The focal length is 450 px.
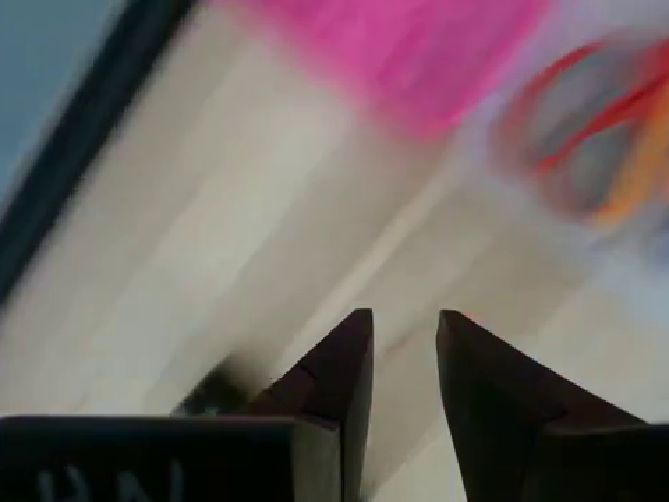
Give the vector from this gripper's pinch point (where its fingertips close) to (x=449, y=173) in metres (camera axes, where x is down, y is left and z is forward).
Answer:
(-0.060, -0.042, 0.121)

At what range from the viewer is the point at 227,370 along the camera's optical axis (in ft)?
0.889

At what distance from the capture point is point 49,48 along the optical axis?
0.257m

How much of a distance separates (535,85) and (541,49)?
1.7 centimetres

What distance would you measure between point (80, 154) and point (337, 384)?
0.253m

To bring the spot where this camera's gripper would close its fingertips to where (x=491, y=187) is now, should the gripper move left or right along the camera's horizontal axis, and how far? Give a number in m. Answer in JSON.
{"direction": "right", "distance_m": 0.063}

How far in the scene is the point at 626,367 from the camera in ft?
0.745

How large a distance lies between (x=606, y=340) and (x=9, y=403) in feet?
1.197

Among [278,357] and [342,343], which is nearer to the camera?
[342,343]

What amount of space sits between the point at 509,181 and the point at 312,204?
103mm

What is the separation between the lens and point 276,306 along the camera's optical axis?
25.9 centimetres

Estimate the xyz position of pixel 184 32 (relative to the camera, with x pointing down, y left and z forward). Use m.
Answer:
(-0.116, 0.079, 0.245)

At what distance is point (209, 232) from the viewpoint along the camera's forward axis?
0.260 metres

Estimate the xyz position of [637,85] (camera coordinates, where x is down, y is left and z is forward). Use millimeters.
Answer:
(-78, -144, 203)

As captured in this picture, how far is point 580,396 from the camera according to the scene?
0.203 feet

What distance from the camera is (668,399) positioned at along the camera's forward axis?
225mm

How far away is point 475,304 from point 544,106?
4.14 inches

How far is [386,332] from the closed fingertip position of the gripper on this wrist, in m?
0.144

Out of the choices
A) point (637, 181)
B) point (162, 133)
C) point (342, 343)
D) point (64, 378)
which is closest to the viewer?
point (342, 343)

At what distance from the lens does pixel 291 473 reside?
0.124 feet

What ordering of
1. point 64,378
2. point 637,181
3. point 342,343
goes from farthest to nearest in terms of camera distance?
point 64,378 → point 637,181 → point 342,343

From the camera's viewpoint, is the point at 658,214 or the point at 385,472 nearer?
the point at 658,214

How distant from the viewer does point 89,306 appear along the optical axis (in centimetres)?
28.1

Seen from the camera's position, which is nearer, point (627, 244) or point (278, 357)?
point (627, 244)

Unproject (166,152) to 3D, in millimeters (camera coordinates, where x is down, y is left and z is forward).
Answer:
(-55, 93, 258)

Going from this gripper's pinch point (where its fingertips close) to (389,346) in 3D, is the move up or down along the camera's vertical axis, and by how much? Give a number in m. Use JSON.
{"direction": "down", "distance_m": 0.033}

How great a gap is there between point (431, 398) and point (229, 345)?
0.396 ft
